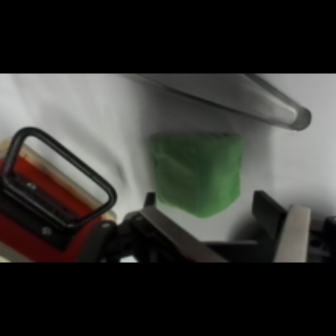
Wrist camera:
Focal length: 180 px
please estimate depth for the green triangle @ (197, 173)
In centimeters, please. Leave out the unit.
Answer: 16.4
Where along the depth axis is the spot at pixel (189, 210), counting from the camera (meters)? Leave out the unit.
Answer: 0.180
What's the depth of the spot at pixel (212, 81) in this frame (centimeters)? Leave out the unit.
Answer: 17.5
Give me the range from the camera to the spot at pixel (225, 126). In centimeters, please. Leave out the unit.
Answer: 19.0
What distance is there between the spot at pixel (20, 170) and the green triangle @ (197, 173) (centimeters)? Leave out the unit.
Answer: 17.6
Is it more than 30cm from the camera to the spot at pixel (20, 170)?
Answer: No.
